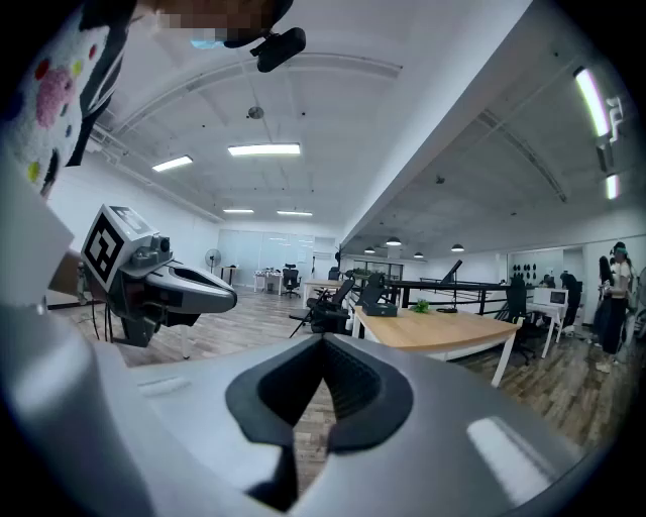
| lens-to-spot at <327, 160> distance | 11 ft |
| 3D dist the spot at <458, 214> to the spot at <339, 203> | 15 ft |
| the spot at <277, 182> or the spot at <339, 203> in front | The spot at <277, 182> |
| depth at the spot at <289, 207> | 20 ft |
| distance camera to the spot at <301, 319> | 6 ft |
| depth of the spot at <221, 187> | 16 ft |
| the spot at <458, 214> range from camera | 15 ft |
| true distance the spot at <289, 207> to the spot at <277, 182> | 5 ft |
